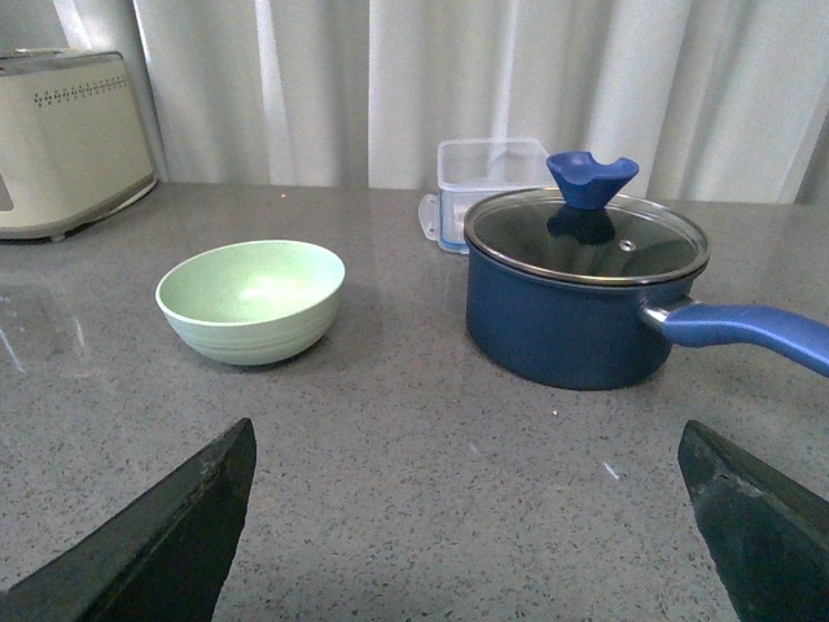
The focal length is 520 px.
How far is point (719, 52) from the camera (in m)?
0.638
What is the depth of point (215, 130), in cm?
73.3
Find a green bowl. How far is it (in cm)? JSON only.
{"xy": [250, 301], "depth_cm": 43.0}
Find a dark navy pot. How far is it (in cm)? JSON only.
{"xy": [586, 288], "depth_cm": 30.6}
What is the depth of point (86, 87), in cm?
59.5
